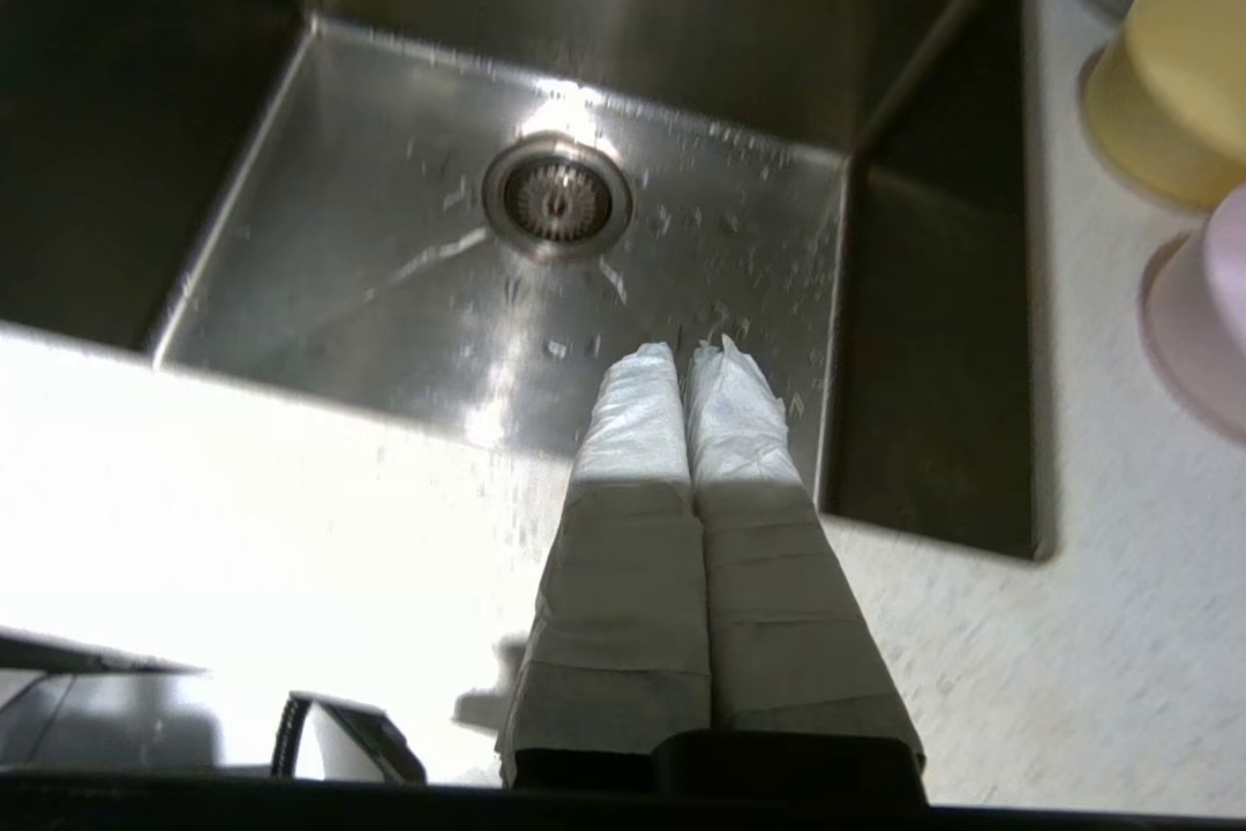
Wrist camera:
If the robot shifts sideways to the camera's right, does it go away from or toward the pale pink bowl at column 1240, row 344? Toward.
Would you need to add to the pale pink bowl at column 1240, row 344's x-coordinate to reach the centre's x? No.
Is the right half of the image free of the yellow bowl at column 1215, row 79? No.
